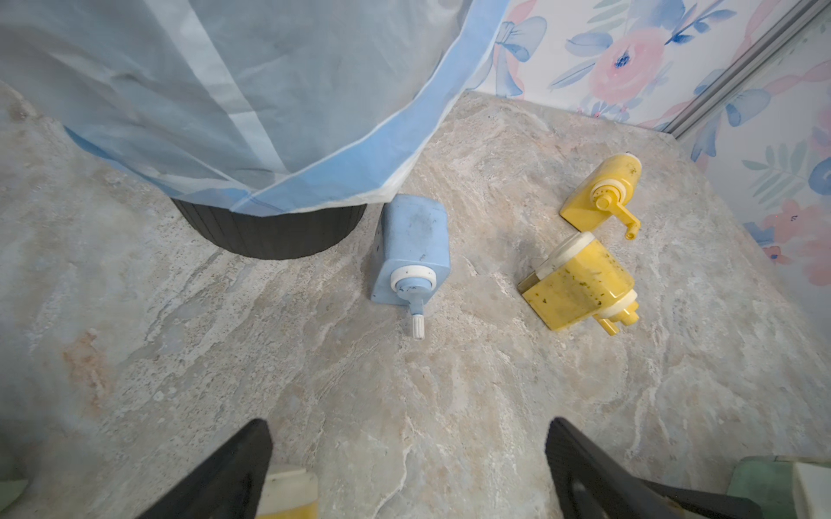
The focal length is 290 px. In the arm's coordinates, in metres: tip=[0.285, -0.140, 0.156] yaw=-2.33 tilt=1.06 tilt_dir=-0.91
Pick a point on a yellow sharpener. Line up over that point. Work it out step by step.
Yellow sharpener: pixel (288, 492)
Where the gripper would land: (356, 448)
Gap right in the image ~ -0.039 m
Gap up in the image ~ -0.019 m
Image right, in the arm's axes = (cos(yaw), sin(yaw)) = (cos(-2.33), sin(-2.33)) = (-0.688, -0.725)
Image up, in the arm's axes = (-sin(yaw), cos(yaw)) = (0.725, -0.688)
Move = gap right * image right + gap up * image up = -0.039 * (-0.688, -0.725) + (-0.019) * (0.725, -0.688) = (0.013, 0.041) m
Target = tip + move = (0.285, -0.140) + (0.013, 0.041) = (0.298, -0.099) m
Distance to move = sqrt(0.013**2 + 0.041**2) = 0.043 m
Lined up already (within 0.02 m)? 0.043 >= 0.02, so no
